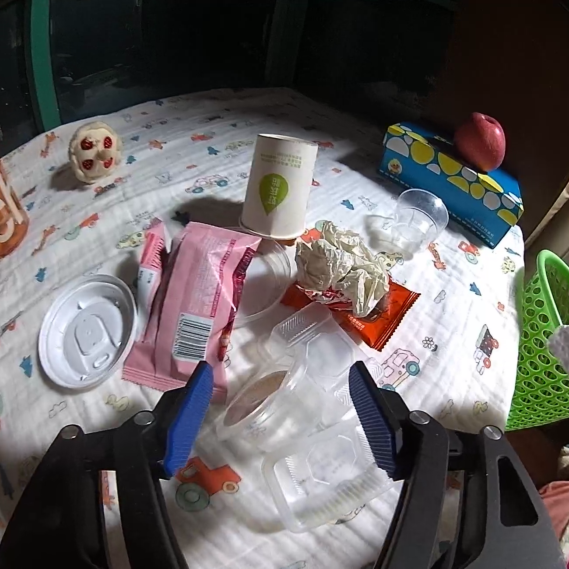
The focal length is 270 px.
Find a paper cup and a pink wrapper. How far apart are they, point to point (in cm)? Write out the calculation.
Paper cup: pixel (280, 176), depth ≈ 19.9 cm
Pink wrapper: pixel (200, 289), depth ≈ 17.1 cm
Offset in the image plane ≈ 10.5 cm
Depth offset = 19.9 − 17.1 = 2.8 cm
Distance = √(offset in the image plane² + depth offset²) = √(10.5² + 2.8²) = 10.9 cm
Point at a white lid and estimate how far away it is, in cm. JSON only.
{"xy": [86, 335], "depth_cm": 17.2}
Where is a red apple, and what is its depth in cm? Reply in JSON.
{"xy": [480, 141], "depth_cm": 22.9}
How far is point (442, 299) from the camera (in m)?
0.239
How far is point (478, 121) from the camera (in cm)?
22.2
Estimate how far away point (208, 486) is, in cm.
13.4
